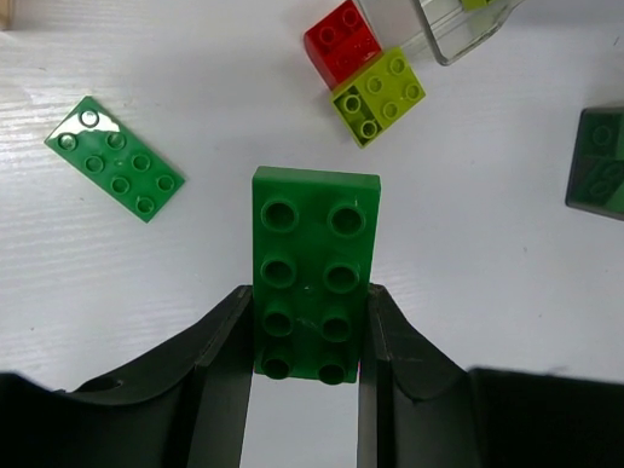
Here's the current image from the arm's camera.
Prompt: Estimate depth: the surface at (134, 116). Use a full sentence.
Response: The camera sees the surface at (134, 116) at a depth of 25.0cm.

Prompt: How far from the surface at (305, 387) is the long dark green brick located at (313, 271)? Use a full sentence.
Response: The Euclidean distance from the long dark green brick located at (313, 271) to the surface at (305, 387) measures 22.2cm.

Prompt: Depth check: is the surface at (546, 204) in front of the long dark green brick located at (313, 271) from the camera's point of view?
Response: No

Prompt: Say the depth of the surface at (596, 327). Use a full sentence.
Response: The range from the camera to the surface at (596, 327) is 40.5cm.

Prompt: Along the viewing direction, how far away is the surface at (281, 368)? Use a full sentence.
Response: The distance from the camera to the surface at (281, 368) is 13.9cm.

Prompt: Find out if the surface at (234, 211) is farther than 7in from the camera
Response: Yes

